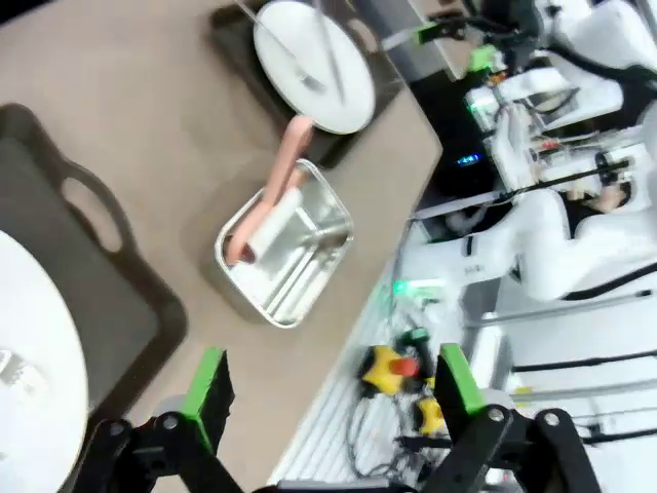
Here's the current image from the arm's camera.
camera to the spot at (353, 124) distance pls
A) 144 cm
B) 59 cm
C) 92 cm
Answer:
B)
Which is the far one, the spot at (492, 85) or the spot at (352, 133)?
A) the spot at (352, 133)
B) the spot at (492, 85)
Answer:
B)
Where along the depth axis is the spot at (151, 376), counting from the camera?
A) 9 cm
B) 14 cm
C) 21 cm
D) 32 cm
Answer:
D)
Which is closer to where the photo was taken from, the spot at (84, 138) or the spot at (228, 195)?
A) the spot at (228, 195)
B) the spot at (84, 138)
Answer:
B)
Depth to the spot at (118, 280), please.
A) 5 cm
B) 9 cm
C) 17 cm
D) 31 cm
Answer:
D)
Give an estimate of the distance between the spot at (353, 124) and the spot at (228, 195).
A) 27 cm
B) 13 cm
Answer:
A)
